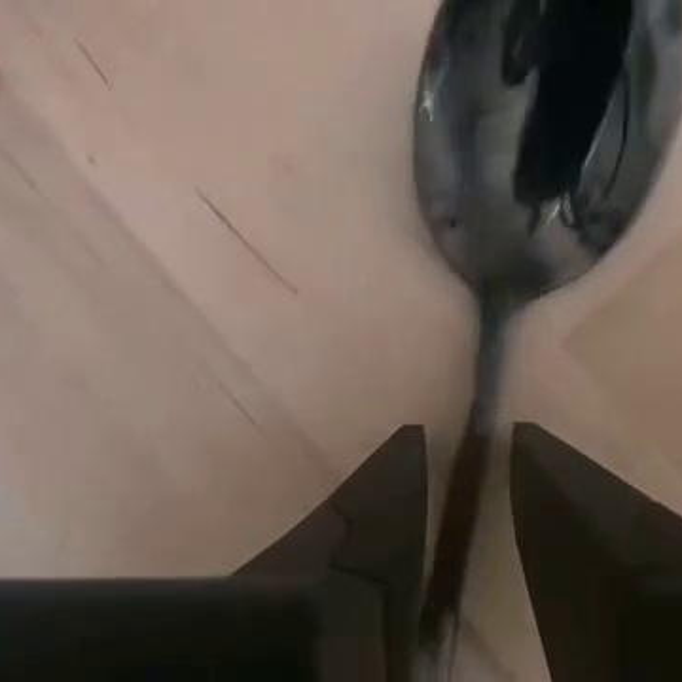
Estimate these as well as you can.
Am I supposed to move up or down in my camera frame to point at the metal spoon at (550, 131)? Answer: Go up to aim at the metal spoon at (550, 131).
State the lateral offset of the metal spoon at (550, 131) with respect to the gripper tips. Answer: 11 mm right.
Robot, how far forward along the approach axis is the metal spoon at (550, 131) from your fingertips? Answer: Approximately 9 mm.
